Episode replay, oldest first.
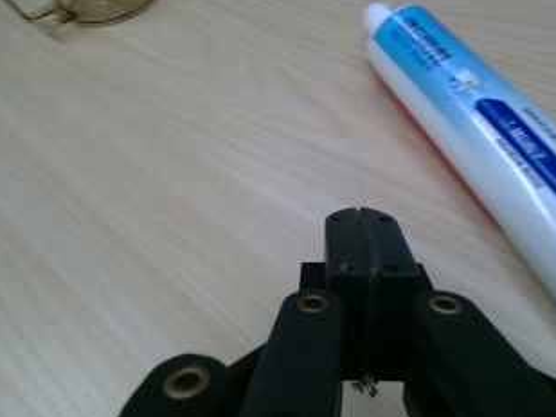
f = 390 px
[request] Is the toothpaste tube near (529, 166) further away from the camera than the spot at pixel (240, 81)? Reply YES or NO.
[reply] NO
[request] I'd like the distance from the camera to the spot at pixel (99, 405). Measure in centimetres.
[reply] 13.9 centimetres
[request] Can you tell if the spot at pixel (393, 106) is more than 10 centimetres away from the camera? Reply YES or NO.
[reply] YES
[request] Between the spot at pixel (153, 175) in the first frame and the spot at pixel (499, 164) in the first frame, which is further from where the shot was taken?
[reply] the spot at pixel (153, 175) in the first frame
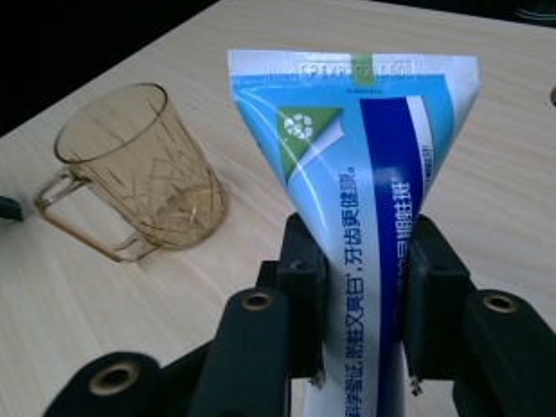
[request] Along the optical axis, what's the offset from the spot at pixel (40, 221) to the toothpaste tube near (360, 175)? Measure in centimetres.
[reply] -30.9 centimetres
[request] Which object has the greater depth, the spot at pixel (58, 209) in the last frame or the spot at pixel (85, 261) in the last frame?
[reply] the spot at pixel (58, 209) in the last frame
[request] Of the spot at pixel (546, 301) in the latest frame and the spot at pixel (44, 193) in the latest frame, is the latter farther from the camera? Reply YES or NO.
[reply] YES
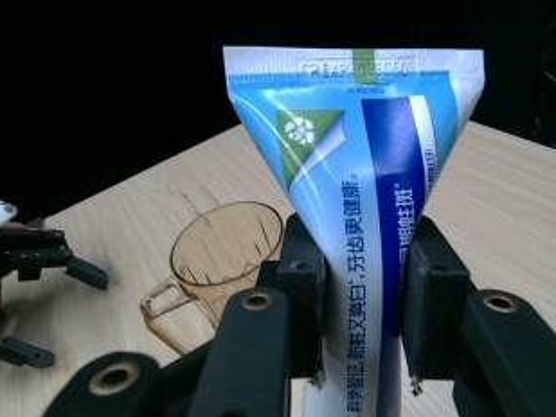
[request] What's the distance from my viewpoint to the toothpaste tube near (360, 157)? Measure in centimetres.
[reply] 8.1 centimetres
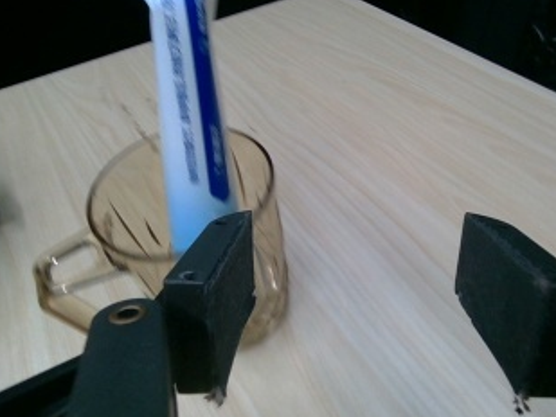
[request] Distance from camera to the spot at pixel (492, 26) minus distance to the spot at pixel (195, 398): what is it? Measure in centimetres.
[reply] 95.1 centimetres
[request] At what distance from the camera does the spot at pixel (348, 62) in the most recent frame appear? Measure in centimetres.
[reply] 41.0 centimetres
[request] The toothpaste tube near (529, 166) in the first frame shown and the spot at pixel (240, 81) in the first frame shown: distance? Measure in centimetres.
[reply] 15.4 centimetres
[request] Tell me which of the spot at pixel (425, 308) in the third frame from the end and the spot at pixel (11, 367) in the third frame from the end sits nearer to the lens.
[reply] the spot at pixel (425, 308) in the third frame from the end
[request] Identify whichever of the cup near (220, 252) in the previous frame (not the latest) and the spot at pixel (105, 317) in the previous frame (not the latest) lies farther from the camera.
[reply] the spot at pixel (105, 317) in the previous frame (not the latest)
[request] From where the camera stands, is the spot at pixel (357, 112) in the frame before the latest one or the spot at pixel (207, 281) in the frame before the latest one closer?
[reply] the spot at pixel (357, 112) in the frame before the latest one
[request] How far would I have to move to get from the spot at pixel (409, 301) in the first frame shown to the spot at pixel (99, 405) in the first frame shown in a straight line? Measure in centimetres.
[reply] 11.9 centimetres
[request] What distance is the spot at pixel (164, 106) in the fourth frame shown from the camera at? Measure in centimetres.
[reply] 15.0 centimetres
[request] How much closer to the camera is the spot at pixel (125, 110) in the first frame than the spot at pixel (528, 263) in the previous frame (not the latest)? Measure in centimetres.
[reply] 6.9 centimetres
